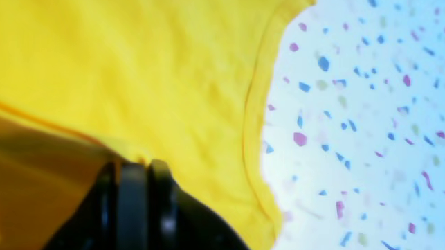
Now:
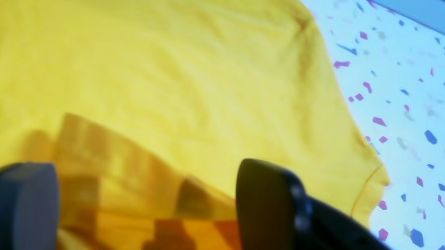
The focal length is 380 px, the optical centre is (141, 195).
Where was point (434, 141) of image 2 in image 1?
[374, 3]
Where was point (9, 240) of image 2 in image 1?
on the gripper
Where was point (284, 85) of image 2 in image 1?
out of view
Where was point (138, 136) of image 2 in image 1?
out of view
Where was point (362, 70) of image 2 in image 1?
out of view
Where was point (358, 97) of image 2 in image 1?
out of view
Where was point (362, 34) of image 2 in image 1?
out of view
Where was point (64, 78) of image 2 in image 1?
out of view
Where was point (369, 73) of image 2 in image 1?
out of view
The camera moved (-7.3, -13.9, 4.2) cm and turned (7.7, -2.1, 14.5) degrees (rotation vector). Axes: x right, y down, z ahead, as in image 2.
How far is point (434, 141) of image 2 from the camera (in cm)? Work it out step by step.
In image 1: (374, 3)
Lens distortion: small
With the camera's turn undone = (374, 3) rotated by (-7.7, 2.1, -14.5) degrees = (330, 10)
Parallax in y = 10 - 141 = -131 px
Pixels from centre = 10 - 195 = -185 px
Depth = (focal length * move down - pixels from centre * move ahead) / parallax = (380 * (-13.9) - (-185) * 4.2) / (-131) = (-5282 - (-777)) / (-131) = -4505 / (-131) = 34.4 cm
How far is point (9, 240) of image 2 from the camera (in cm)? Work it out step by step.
In image 1: it moves with the camera, so can't triangulate
Estimated depth ≈ 8.0 cm
